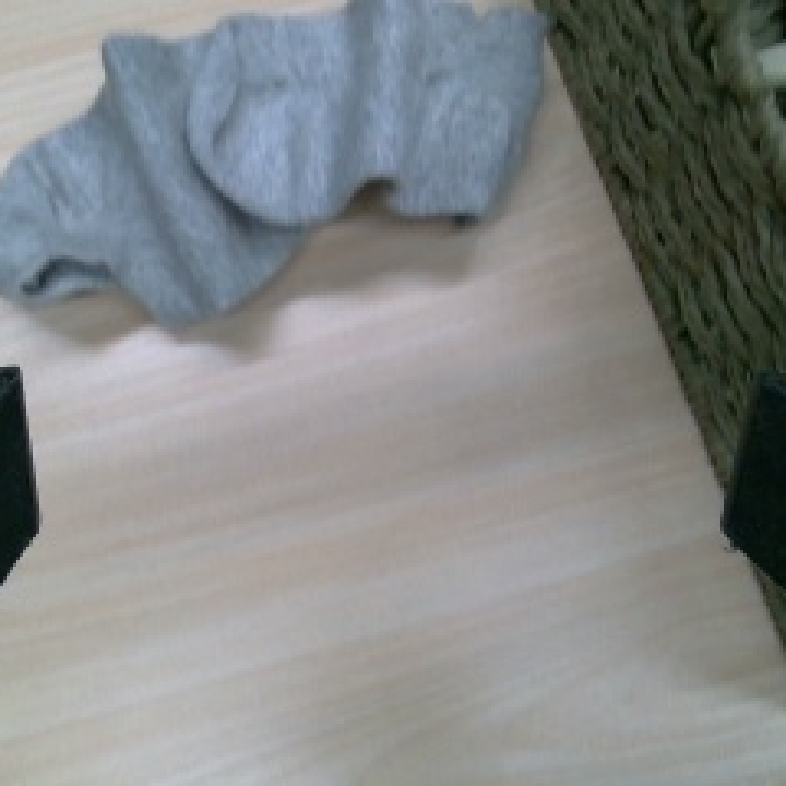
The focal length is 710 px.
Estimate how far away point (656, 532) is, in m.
0.209
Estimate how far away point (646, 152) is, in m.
0.201
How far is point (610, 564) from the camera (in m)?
0.208
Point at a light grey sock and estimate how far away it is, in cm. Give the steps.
Position in the image: (381, 90)
Edge pixels: (191, 112), (532, 112)
Apparent size = 532 - 191 = 341 px
Actual size: about 10.1 cm
Depth = focal length * actual size / apparent size = 710 * 10.1 / 341 = 21.0 cm
